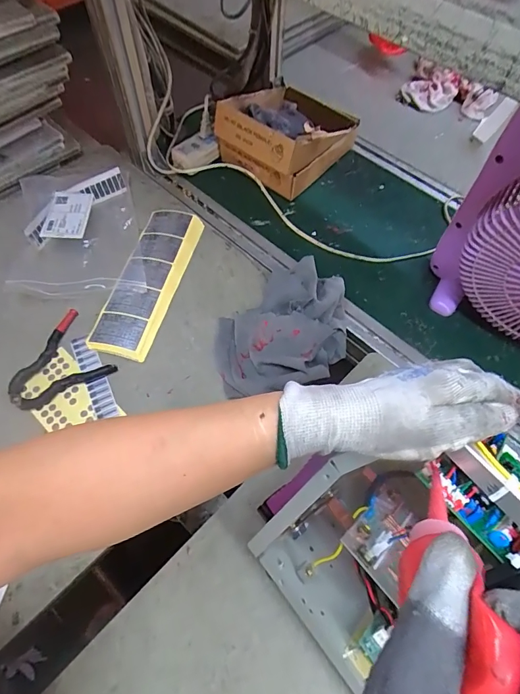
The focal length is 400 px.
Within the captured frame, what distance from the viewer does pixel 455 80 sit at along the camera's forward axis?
926mm

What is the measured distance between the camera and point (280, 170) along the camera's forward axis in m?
0.694

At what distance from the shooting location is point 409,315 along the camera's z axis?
63.1 cm

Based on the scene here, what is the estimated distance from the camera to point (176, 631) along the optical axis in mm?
427

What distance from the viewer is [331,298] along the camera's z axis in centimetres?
56.1

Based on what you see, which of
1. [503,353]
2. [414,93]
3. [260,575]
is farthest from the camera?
[414,93]

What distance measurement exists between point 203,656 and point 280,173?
693 millimetres

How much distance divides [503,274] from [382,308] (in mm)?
175

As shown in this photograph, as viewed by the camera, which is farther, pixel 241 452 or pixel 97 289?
pixel 97 289

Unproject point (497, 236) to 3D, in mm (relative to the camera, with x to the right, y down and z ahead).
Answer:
(279, -130, 471)

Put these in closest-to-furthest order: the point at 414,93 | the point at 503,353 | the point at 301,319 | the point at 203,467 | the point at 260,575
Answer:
the point at 203,467, the point at 260,575, the point at 301,319, the point at 503,353, the point at 414,93

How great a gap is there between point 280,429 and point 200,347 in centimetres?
35.4

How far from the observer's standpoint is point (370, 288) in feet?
2.128

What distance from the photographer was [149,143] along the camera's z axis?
756mm

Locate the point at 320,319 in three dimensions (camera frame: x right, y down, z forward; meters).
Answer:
(0.084, -0.039, 0.554)

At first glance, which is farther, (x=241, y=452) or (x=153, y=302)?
(x=153, y=302)

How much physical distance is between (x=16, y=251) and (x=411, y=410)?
66.2cm

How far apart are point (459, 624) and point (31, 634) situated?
2.235ft

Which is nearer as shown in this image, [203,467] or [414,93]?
[203,467]

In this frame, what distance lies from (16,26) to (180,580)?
2.436 feet

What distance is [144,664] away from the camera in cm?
41.3

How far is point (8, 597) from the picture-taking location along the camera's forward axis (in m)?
0.433

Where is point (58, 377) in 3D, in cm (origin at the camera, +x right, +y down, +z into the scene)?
(-28.0, 4.2, 55.5)
